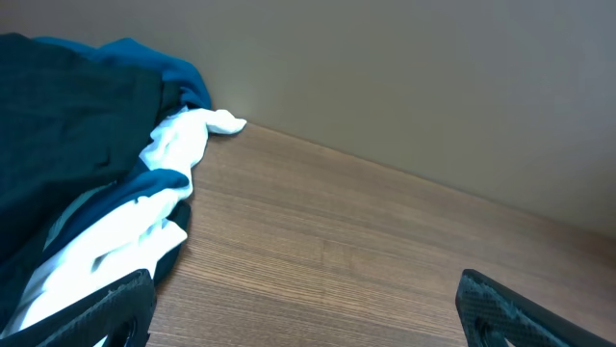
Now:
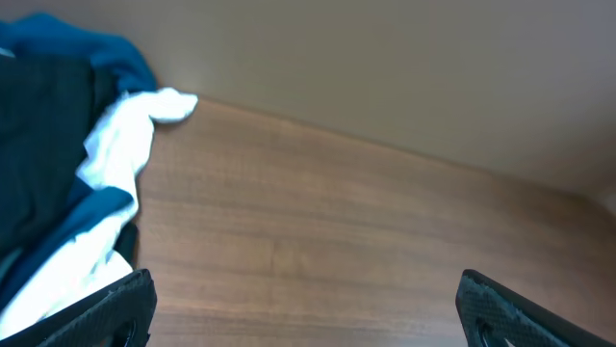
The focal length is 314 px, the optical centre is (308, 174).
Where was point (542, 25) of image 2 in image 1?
[573, 55]
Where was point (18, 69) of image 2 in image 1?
[106, 72]
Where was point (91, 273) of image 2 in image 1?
[147, 233]
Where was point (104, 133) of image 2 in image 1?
[166, 131]
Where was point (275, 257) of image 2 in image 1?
[325, 253]
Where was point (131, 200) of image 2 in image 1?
[187, 182]
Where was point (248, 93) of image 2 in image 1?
[294, 118]
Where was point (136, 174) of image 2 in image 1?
[192, 166]
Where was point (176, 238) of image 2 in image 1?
[227, 223]
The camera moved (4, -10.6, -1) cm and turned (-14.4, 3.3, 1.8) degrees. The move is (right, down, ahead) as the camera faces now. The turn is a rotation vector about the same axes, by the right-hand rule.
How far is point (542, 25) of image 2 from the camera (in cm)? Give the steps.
Same point in image 1: (573, 55)
Lens distortion: small
With the camera's turn undone = (573, 55) rotated by (14.4, -3.3, -1.8) degrees = (572, -47)
Shift in y = -47 − 25 = -72 px
Pixels from centre = -47 − 174 = -221 px
Depth = (focal length × move down − pixels from centre × move ahead) ÷ shift = (314 × (-10.6) − (-221) × (-1)) ÷ (-72) = (-3328.4 − 221) ÷ (-72) = -3549.4 ÷ (-72) = 49.3 cm
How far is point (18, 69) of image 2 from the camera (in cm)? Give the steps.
Same point in image 1: (106, 72)
Lens distortion: small
With the camera's turn undone = (106, 72) rotated by (14.4, -3.3, -1.8) degrees = (46, -24)
Shift in y = -24 − 69 = -93 px
Pixels from centre = -24 − 174 = -198 px
Depth = (focal length × move down − pixels from centre × move ahead) ÷ shift = (314 × (-10.6) − (-198) × (-1)) ÷ (-93) = (-3328.4 − 198) ÷ (-93) = -3526.4 ÷ (-93) = 37.9 cm
